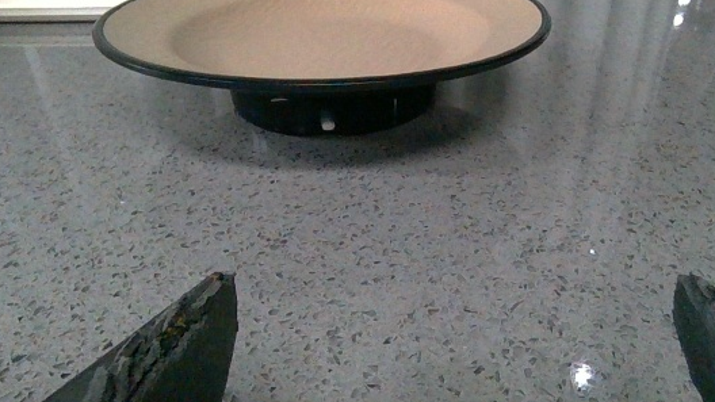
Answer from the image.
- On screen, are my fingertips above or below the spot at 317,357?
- above
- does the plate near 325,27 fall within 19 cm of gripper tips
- no
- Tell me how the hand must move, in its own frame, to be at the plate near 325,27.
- 5.6 cm left; 2.4 cm down; 26.6 cm forward
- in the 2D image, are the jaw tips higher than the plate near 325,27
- no
